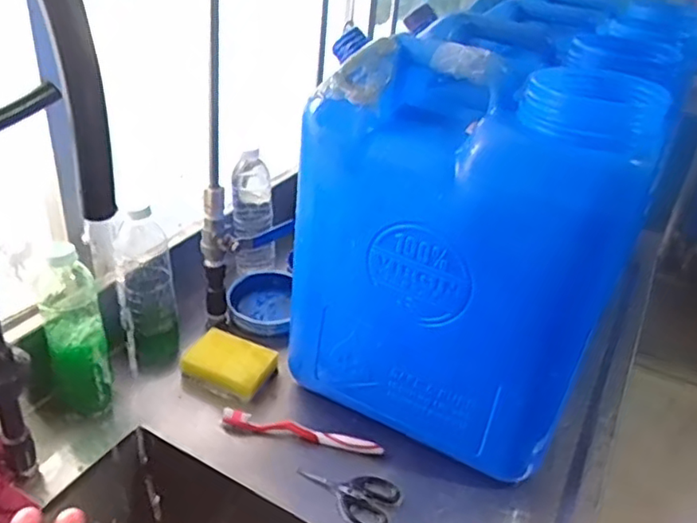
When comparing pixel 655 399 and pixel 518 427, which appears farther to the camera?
pixel 655 399

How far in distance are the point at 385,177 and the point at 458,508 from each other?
13.94 inches

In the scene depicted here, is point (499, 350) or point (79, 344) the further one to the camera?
point (79, 344)

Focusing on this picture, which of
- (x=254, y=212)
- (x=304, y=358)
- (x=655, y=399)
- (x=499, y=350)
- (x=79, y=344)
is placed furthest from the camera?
(x=655, y=399)

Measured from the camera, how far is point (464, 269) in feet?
1.821

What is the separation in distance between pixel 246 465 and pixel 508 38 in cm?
56.6

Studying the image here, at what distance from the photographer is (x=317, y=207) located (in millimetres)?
610

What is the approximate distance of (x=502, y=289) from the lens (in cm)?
55.6

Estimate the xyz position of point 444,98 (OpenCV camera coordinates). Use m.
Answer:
(0.098, -0.167, 0.632)

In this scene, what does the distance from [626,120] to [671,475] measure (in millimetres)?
1594

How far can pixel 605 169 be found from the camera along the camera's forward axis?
19.48 inches

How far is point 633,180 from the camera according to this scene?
0.500m

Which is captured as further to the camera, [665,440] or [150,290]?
[665,440]

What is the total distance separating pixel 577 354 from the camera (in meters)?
0.584

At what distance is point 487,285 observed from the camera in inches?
21.96

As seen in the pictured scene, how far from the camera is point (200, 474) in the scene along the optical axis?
2.195 ft

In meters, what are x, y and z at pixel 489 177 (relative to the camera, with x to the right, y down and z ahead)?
(0.118, -0.071, 0.518)

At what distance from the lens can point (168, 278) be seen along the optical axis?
774 mm

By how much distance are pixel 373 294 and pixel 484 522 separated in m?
0.263

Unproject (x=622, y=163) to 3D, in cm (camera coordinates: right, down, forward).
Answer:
(21.8, -7.8, 49.3)

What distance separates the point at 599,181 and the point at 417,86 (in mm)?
209

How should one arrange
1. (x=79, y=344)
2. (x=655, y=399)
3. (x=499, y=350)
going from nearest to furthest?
(x=499, y=350) < (x=79, y=344) < (x=655, y=399)

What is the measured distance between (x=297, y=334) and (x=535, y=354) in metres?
0.287
